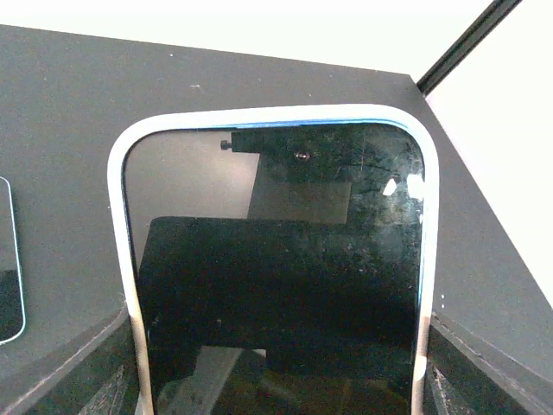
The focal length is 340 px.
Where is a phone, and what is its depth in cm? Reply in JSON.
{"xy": [12, 310], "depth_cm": 26.3}
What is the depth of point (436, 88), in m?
0.74
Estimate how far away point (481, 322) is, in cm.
45.8
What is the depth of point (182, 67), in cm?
46.9
